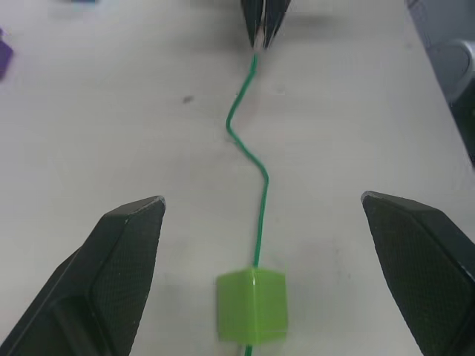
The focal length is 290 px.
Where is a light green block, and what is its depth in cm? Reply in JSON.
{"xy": [251, 294], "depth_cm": 11.9}
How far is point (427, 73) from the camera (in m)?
0.20
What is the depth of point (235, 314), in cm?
12.2
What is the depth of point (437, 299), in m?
0.07
